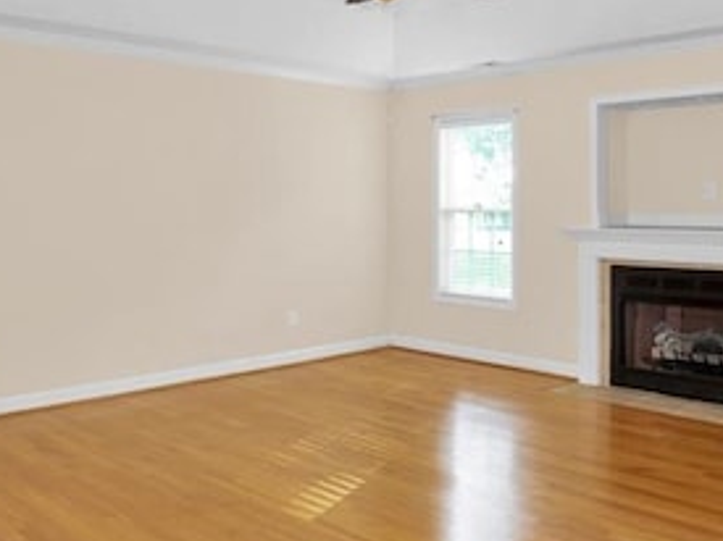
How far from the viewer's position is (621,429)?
526 cm

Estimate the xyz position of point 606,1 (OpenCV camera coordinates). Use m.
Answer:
(1.66, -1.84, 5.71)

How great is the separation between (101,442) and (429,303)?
3574 mm

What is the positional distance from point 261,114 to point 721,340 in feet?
12.7

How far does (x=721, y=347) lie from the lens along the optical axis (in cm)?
610

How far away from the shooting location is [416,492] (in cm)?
410

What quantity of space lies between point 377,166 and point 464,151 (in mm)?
853

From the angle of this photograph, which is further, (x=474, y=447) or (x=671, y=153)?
(x=671, y=153)

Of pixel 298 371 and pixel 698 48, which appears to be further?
pixel 298 371

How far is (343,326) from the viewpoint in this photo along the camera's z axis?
7673mm

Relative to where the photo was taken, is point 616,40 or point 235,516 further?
point 616,40

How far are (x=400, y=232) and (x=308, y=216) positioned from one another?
1050 millimetres

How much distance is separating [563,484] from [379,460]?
0.95 m

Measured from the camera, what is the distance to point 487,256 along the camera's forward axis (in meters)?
7.35

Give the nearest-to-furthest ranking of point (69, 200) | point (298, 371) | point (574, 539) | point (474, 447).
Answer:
point (574, 539), point (474, 447), point (69, 200), point (298, 371)

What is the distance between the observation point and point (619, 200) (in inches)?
261

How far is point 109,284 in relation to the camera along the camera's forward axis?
602 cm

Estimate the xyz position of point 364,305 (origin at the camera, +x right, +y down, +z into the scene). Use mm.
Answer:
(22, 310, 7864)

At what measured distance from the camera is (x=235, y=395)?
6.12 m

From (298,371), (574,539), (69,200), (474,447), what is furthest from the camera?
(298,371)

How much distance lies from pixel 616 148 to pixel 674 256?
1041mm

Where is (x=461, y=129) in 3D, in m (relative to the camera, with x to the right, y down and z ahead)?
(0.88, -1.26, 7.48)

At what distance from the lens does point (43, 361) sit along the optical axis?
5706 mm
